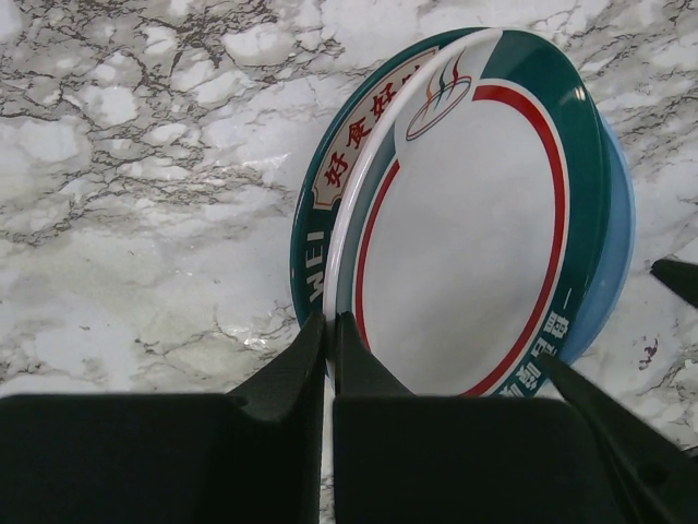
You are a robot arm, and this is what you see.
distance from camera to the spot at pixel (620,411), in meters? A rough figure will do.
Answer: 0.16 m
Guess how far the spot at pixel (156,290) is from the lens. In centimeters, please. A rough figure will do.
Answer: 27 cm
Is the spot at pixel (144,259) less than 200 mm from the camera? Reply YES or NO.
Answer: NO
